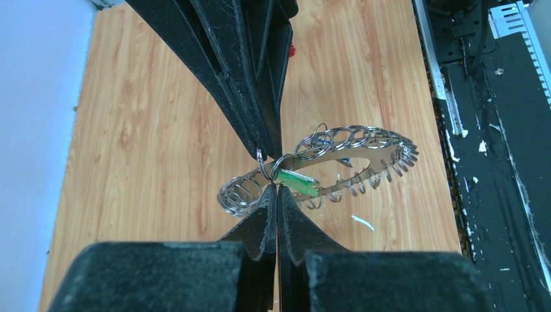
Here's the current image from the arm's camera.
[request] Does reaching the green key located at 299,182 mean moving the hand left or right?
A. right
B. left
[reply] A
